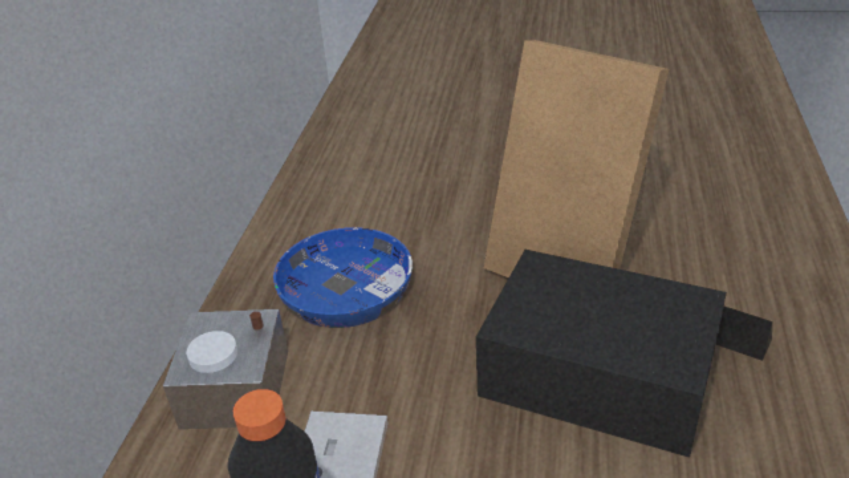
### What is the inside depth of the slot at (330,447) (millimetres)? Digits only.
6

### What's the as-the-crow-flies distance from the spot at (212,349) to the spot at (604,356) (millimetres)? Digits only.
318

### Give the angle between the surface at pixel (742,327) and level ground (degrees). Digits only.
90

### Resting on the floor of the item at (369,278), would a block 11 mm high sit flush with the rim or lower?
Yes

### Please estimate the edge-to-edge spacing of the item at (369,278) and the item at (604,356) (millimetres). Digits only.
109

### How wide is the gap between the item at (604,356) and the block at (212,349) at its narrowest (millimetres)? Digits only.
173

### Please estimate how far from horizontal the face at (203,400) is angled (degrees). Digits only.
90

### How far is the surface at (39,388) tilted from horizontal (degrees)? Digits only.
90

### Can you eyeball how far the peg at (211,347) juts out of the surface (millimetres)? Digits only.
9

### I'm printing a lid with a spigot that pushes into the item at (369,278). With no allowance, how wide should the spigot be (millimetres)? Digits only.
134

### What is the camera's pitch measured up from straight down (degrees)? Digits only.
54

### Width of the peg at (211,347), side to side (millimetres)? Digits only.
40

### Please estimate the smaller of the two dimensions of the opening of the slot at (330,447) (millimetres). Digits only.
8

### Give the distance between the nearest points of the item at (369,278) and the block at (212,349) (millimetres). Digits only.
32

